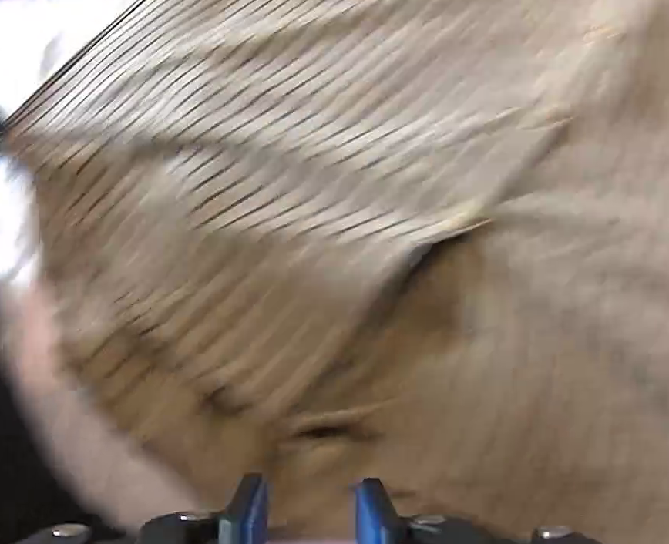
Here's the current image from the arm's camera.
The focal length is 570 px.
Prompt: How much is the distance from the surface at (53,367) to the surface at (418,29)?
Response: around 30.7 cm

Prompt: From the viewpoint of this shot, is the surface at (53,367) under 20 cm away? Yes or no?
Response: no

Prompt: What's the straight distance from the surface at (220,141) over to the surface at (20,20)?
Response: around 33.5 cm

Prompt: What distance is the surface at (20,20) from the camera at?
Response: around 46.7 cm

Prompt: Is the surface at (375,311) set back farther from the camera than the surface at (418,29)? Yes or no?
Response: no

